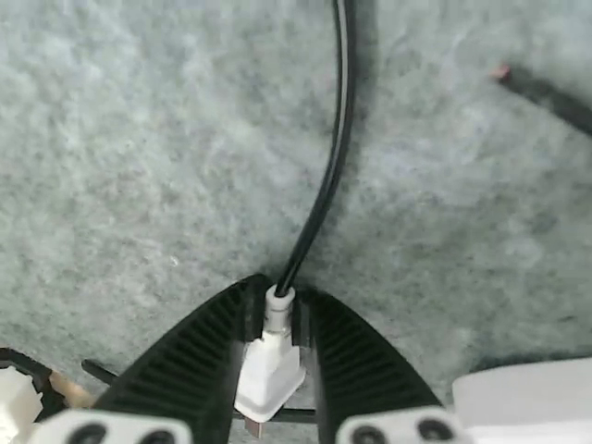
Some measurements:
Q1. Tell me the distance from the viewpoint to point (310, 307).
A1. Its depth is about 0.108 m.

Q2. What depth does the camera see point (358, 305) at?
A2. Roughly 0.115 m from the viewpoint.

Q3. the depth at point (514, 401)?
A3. Depth: 0.106 m.

